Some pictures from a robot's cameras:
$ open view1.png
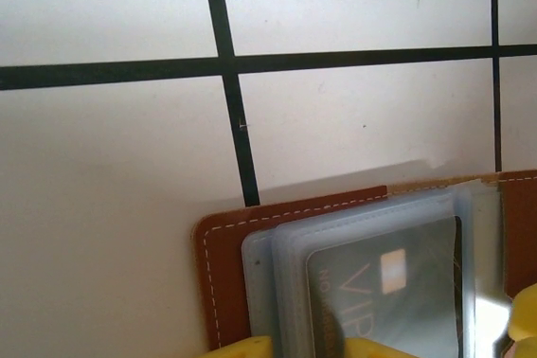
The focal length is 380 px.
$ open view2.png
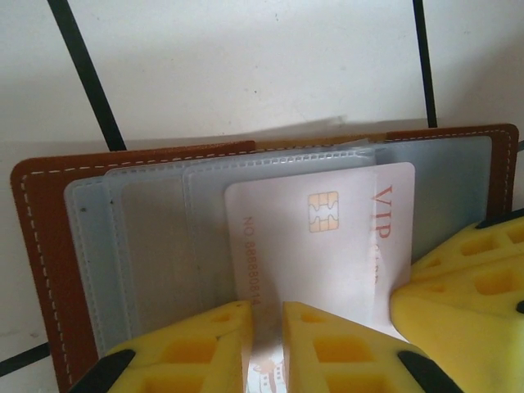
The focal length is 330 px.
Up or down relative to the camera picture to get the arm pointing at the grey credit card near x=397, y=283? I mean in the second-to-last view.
up
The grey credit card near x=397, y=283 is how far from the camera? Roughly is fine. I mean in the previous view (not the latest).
10 cm
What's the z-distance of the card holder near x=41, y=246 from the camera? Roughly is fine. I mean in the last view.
7 cm
